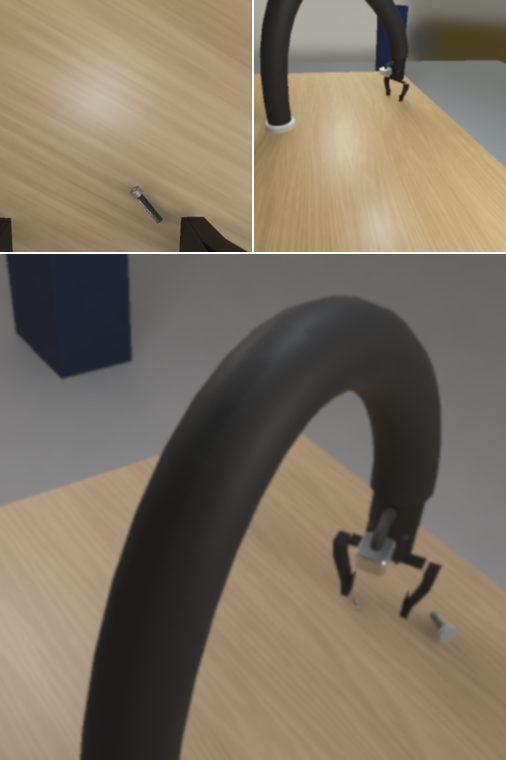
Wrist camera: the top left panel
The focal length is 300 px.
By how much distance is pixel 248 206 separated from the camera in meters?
0.129

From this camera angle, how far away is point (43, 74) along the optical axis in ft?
0.370

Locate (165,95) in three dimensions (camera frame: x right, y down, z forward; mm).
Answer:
(15, -12, 119)

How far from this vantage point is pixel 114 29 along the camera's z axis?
0.372 feet

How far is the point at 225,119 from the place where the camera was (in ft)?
0.403

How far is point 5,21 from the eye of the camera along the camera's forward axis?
4.28 inches

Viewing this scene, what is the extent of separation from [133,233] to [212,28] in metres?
0.087

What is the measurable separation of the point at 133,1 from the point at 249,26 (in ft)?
0.147

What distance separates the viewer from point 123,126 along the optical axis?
119mm

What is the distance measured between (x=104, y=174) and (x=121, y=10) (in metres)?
0.063

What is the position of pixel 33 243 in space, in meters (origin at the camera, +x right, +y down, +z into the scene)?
(-0.038, 0.048, 0.122)

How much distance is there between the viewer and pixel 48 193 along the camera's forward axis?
12.0 centimetres

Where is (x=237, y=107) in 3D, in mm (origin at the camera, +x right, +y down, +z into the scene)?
(44, -7, 123)

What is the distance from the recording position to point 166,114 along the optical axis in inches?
4.73

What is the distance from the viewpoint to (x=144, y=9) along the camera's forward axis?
11.4cm
